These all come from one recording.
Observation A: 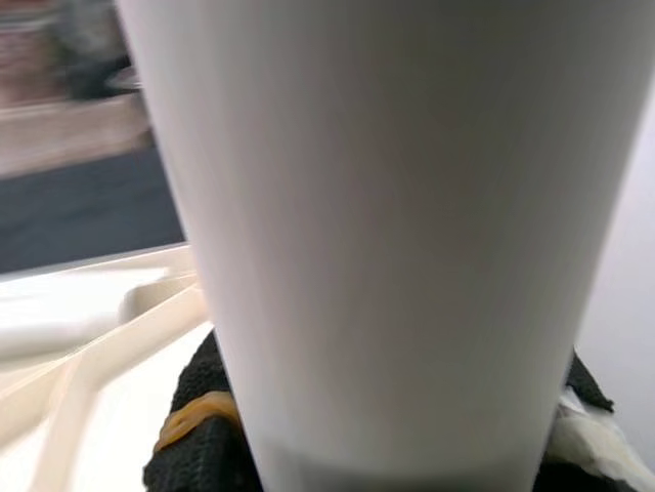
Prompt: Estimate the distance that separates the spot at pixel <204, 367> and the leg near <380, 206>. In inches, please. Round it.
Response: About 2 inches.

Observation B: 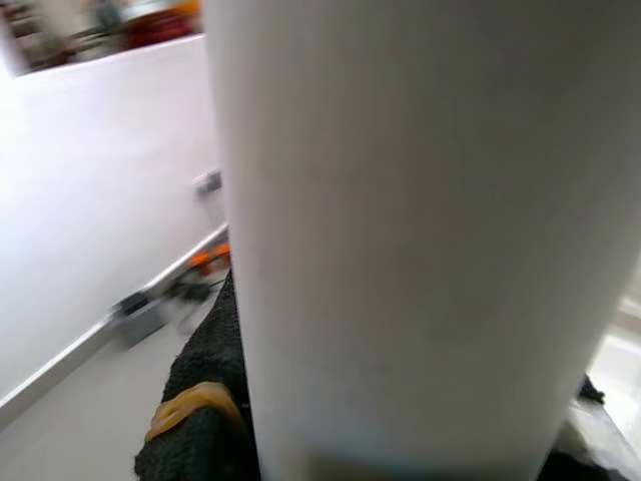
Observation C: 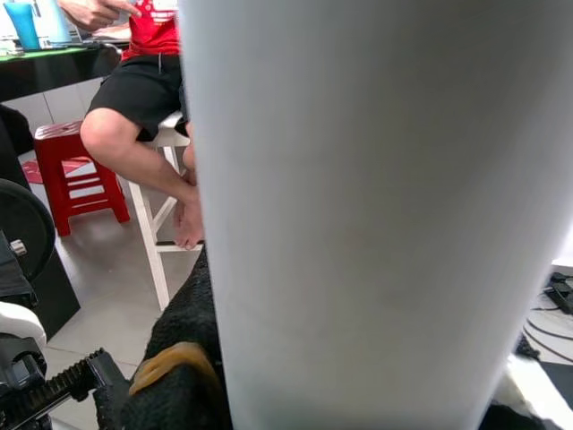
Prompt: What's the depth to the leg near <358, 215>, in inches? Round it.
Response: About 2 inches.

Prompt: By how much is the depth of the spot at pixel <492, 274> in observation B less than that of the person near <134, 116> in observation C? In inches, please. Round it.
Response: 33 inches.

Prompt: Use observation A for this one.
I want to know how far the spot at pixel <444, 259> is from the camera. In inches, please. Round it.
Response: About 2 inches.

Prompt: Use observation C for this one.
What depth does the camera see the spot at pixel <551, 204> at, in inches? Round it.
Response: About 2 inches.

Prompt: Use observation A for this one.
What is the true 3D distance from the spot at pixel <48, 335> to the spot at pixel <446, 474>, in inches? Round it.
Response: About 11 inches.

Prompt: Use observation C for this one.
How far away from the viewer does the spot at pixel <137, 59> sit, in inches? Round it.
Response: About 37 inches.

